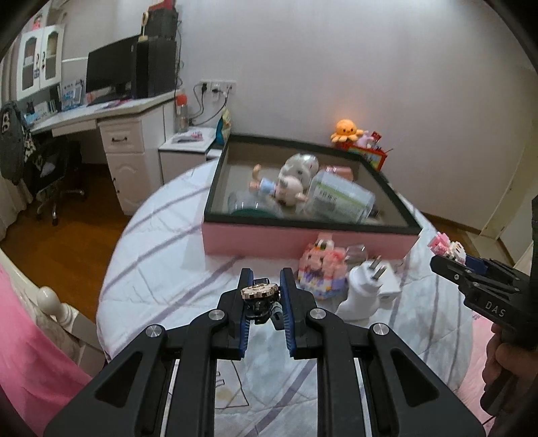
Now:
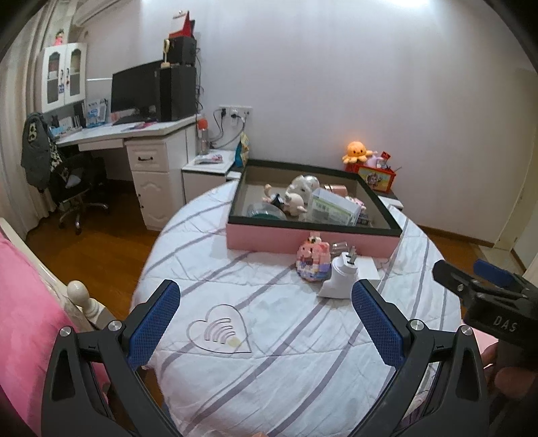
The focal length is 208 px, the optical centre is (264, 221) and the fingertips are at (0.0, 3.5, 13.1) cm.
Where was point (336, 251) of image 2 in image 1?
[349, 257]
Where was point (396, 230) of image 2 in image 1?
[415, 228]
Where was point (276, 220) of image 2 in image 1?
[270, 218]
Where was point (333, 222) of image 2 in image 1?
[341, 215]
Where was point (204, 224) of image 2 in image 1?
[175, 220]
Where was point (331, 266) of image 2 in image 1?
[348, 282]
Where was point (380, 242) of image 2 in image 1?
[396, 243]
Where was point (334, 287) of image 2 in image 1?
[351, 310]
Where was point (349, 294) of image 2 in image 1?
[369, 315]
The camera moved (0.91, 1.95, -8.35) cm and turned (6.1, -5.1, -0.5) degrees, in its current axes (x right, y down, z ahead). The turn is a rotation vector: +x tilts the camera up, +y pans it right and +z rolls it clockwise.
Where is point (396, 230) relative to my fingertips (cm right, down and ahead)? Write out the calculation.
Same point in image 1: (415, 228)
Lens distortion: too large to triangulate
Depth ≈ 28.5 cm
Right of the camera ≈ 21.4 cm
Down from the camera ≈ 1.5 cm
Offset = (right, down, depth) − fingertips = (21.4, 1.5, 28.5) − (0.0, 3.5, 13.1) = (21.4, -2.0, 15.4) cm
Between the fingers? no
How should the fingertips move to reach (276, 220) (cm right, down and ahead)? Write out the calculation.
Same point in image 1: (270, 218)
Lens distortion: small
Corrected for the turn = (270, 218) rotated by (-6.1, 5.1, 0.5) degrees = (289, 240)
Parallax in y = 240 − 220 = 20 px
Pixels from centre = 240 − 221 = 19 px
Depth = (focal length × move down − pixels from centre × move ahead) / parallax = (208 × 1.95 − 19 × (-8.35)) / 20 = (405.6 − (-158.65)) / 20 = 564.25 / 20 = 28.2 cm
Right of the camera = (x − centre x) × depth / focal length = (276 − 264) × 28.2 / 208 = 1.6 cm
Down from the camera = (y − centre y) × depth / focal length = (220 − 221) × 28.2 / 208 = -0.1 cm
Offset = (right, down, depth) − fingertips = (1.6, -0.1, 28.2) − (0.0, 3.5, 13.1) = (1.6, -3.6, 15.1) cm
Between the fingers? no
